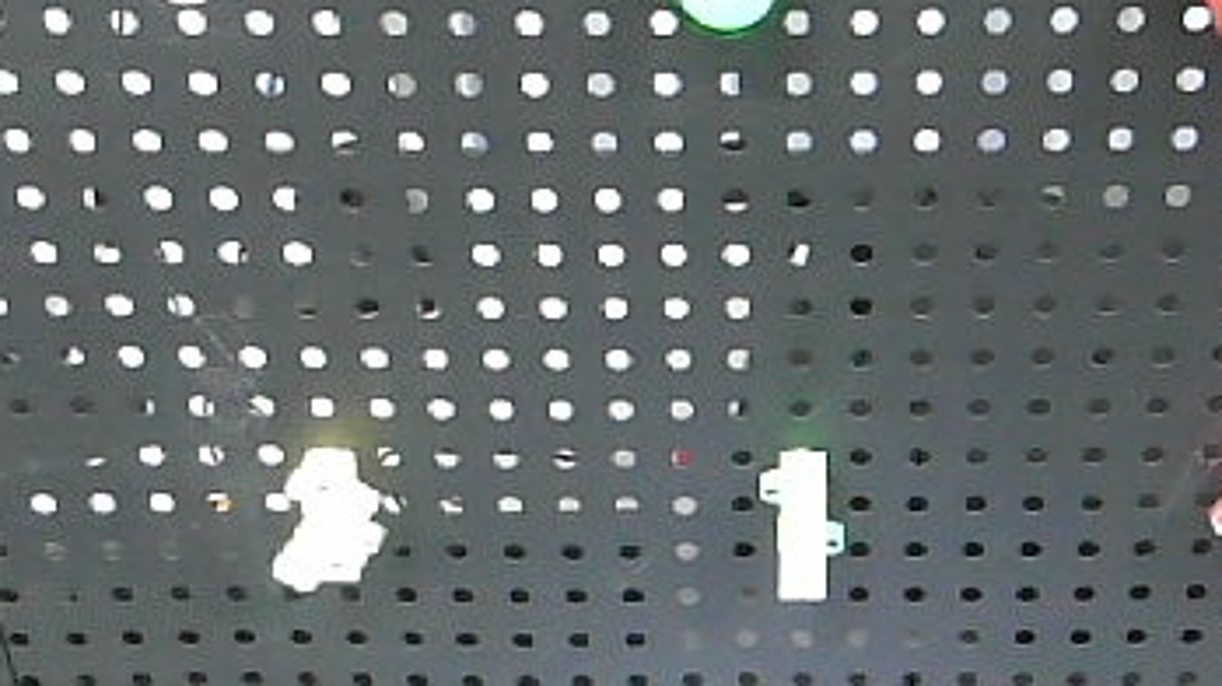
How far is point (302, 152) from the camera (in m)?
0.42
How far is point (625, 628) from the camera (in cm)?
49.0
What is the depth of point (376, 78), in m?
0.41
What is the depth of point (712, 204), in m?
0.43
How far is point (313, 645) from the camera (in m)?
0.50
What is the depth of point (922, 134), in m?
0.42
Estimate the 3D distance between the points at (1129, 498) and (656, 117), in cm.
16.8
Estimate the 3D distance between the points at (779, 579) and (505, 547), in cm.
7.6
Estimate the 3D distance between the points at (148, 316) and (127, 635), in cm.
11.1
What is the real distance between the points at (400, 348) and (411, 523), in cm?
5.7
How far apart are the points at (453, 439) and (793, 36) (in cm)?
14.6
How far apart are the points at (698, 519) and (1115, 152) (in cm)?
15.4
